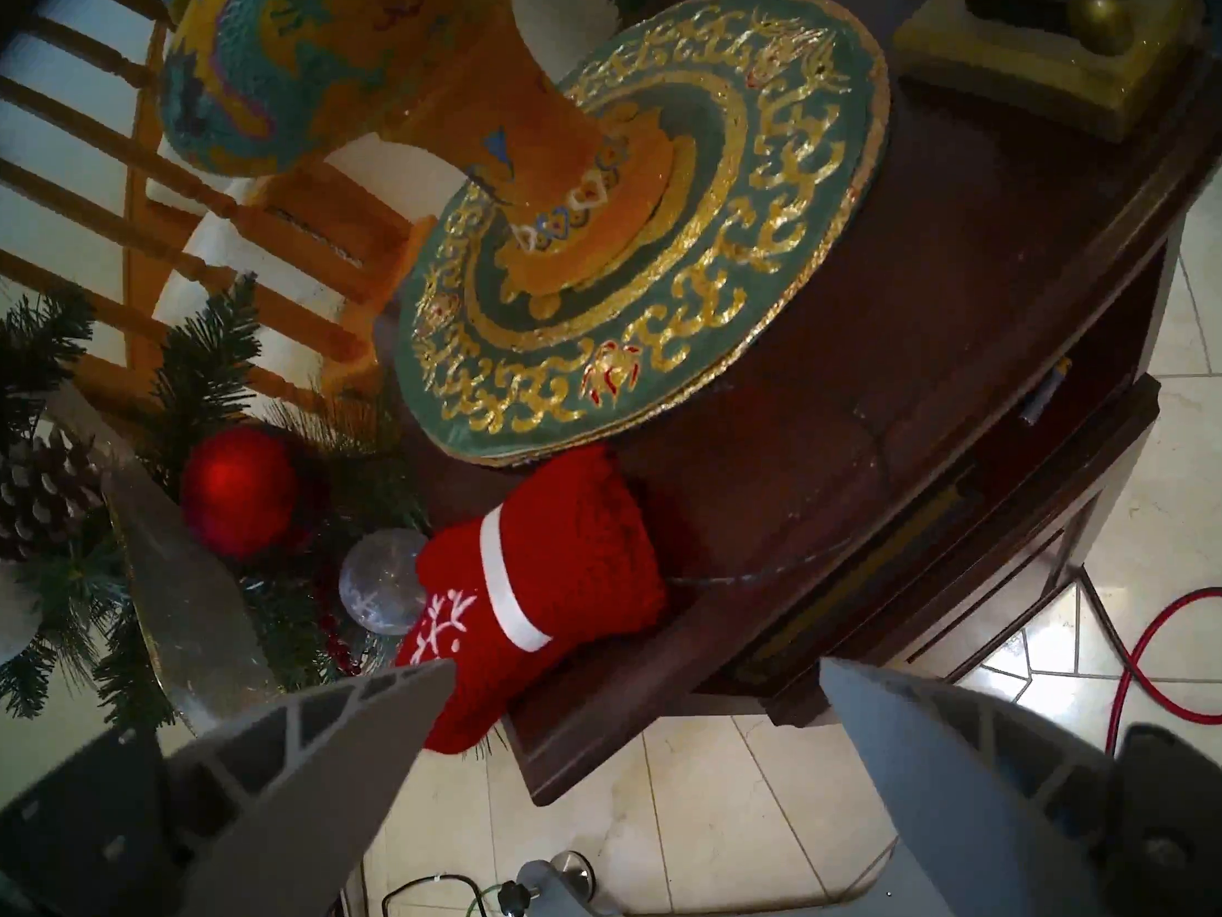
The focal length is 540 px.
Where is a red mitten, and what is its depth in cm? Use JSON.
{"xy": [551, 574], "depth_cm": 13.2}
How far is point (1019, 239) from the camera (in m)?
0.119
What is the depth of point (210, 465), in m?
0.252
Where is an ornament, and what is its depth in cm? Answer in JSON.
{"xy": [380, 588], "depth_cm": 36.1}
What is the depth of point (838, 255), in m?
0.148
